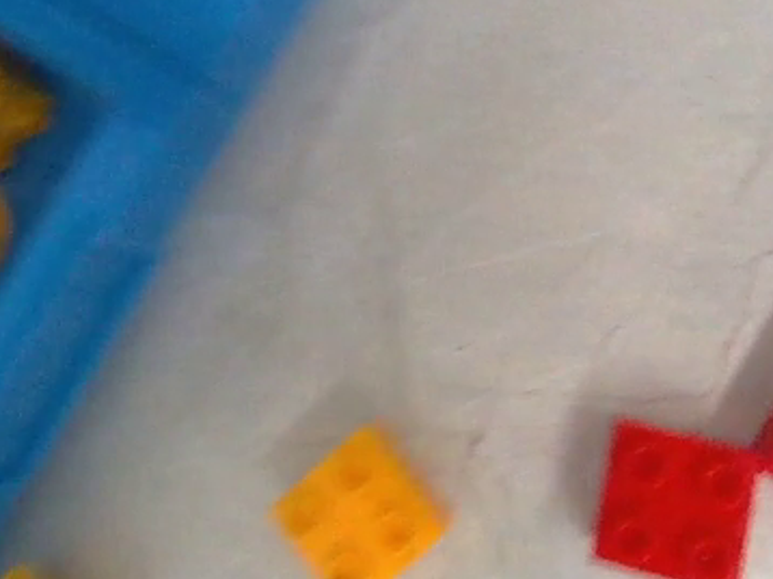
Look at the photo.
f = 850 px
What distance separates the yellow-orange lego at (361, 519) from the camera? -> Roughly 0.200 m.
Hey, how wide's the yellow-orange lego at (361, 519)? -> About 0.033 m, judging by the image.
